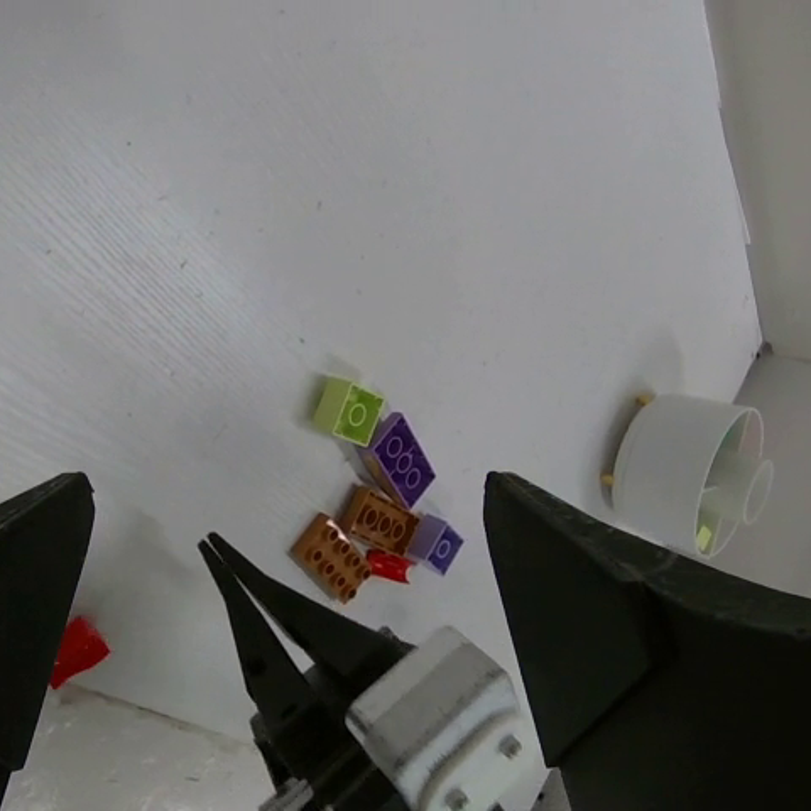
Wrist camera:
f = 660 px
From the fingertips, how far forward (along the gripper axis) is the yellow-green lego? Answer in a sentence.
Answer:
For the fingertips to be even with the yellow-green lego, the arm must advance 15.8 centimeters.
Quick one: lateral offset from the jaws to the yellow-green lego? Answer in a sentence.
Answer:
For the fingers to line up with the yellow-green lego, the hand should shift 2.8 centimeters right.
